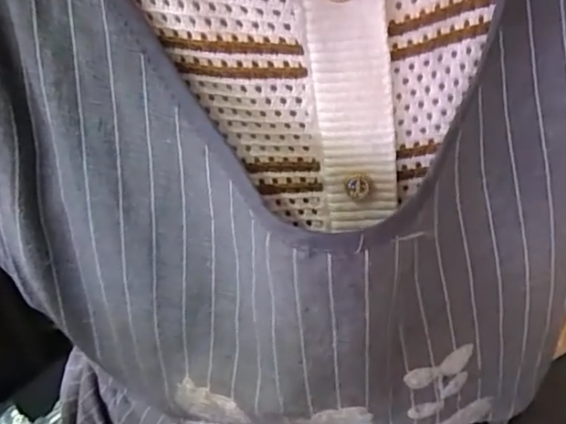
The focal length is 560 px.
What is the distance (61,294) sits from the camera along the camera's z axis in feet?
0.78

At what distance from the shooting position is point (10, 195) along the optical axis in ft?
0.67

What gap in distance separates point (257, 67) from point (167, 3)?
0.04 m

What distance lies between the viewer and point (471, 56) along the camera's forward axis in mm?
193

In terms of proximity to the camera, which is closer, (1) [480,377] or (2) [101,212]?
(2) [101,212]

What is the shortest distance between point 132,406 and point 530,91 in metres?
0.33

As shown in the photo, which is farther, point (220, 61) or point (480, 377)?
point (480, 377)

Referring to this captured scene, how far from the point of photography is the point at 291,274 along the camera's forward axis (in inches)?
7.12

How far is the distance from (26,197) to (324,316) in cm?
11.5

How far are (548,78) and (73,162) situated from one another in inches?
6.66

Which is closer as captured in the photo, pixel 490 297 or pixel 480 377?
pixel 490 297

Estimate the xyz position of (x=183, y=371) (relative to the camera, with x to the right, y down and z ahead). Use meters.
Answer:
(-0.042, 0.068, 0.247)

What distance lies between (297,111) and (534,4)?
0.290 ft

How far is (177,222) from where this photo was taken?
21.4 centimetres

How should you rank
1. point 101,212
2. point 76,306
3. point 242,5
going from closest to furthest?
1. point 242,5
2. point 101,212
3. point 76,306

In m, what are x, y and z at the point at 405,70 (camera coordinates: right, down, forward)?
(0.044, -0.050, 0.196)

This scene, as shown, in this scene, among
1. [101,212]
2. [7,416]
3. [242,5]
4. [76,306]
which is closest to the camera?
[242,5]

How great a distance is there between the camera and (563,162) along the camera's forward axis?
0.654 ft

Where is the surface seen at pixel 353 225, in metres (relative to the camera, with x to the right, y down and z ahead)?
(0.028, 0.005, 0.219)

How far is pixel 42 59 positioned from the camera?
0.19 meters

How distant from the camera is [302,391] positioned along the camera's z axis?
0.22 metres

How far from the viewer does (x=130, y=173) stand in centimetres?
20.7

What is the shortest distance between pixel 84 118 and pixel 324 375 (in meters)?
0.13
